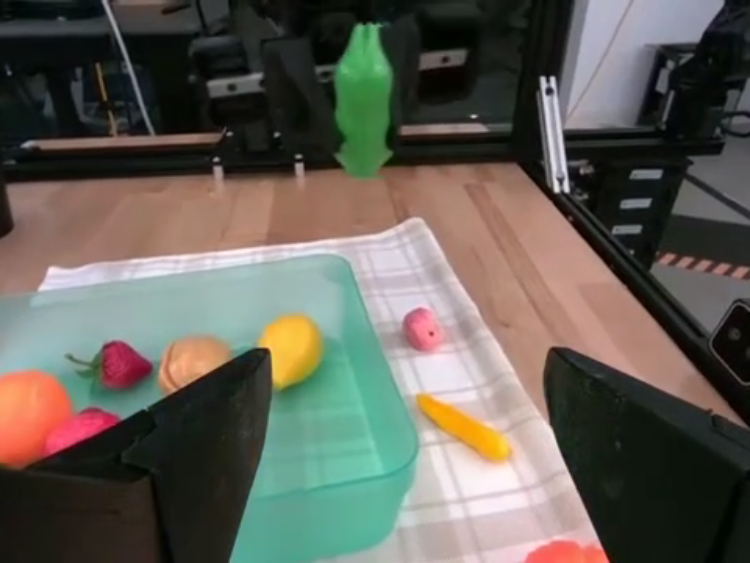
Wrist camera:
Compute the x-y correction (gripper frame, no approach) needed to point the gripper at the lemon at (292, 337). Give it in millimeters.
53 mm to the left, 88 mm down
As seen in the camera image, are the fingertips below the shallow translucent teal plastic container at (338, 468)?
no
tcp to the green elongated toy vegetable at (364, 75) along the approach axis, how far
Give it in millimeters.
about 180 mm
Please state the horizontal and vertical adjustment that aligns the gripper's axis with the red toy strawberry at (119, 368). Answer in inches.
7 in to the left, 4 in down
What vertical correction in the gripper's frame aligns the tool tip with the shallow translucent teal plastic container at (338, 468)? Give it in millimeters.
143 mm down
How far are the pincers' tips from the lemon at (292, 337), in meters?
about 0.23 m
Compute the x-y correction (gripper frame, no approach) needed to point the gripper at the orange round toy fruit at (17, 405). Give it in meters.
0.20 m to the left, 0.10 m down
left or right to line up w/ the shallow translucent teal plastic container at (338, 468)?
left
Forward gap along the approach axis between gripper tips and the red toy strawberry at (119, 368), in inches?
about 8 in
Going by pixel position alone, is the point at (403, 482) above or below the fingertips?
below
